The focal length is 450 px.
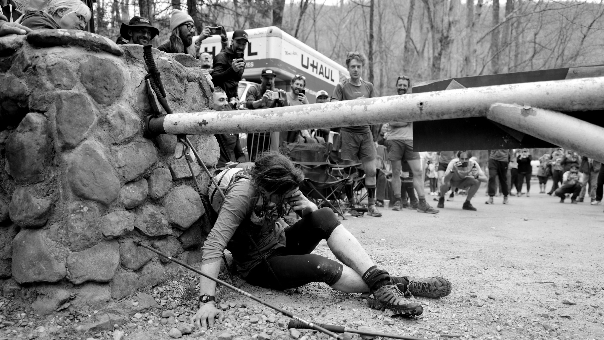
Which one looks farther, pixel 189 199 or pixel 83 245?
pixel 189 199

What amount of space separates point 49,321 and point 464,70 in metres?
14.8

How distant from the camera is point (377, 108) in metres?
2.44

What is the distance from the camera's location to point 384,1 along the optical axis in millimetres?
21281

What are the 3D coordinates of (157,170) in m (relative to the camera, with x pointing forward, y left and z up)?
(3.02, 0.97, 0.00)

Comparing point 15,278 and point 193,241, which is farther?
point 193,241

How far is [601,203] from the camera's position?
11195 millimetres

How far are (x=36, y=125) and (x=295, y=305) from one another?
6.18 ft

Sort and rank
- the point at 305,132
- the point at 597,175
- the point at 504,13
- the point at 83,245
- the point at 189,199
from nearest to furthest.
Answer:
the point at 83,245, the point at 189,199, the point at 305,132, the point at 597,175, the point at 504,13

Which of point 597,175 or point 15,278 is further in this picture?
point 597,175

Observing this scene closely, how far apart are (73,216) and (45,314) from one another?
1.81 feet

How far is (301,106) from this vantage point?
106 inches

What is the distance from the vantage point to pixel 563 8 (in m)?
13.5

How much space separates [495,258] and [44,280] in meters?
3.71

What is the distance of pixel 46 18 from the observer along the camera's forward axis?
296 centimetres

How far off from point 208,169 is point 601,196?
10.7 metres

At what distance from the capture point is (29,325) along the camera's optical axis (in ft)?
8.01

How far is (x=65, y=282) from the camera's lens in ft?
8.36

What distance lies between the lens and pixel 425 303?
3016 millimetres

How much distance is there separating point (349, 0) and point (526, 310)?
20.2m

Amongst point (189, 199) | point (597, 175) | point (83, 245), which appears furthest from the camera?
point (597, 175)

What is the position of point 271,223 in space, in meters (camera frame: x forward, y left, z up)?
(3.12, 0.21, -0.37)

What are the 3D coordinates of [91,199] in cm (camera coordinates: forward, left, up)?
(261, 122, -17)
